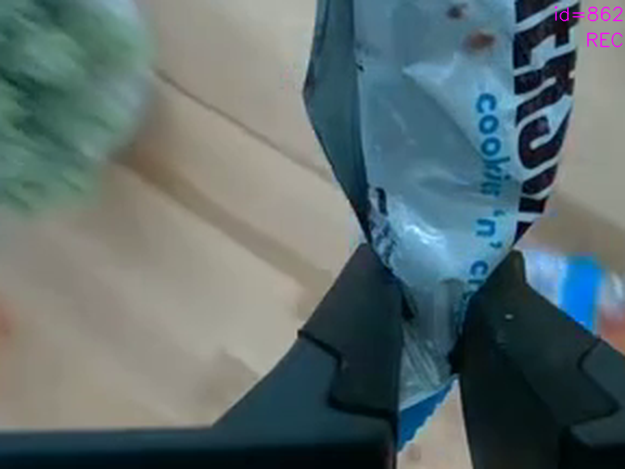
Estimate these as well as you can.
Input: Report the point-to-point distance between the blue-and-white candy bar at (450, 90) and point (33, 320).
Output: It comes to 0.316 m.
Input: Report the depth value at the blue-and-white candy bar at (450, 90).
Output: The depth is 0.076 m.
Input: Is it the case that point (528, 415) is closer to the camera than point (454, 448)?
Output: Yep.
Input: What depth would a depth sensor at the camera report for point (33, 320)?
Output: 0.350 m or so.
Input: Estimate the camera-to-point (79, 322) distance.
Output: Estimated at 0.342 m.
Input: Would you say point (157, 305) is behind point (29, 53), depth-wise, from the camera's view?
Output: Yep.
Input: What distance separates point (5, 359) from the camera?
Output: Looks like 0.357 m.
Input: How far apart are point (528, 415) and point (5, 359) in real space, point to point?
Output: About 0.335 m apart.
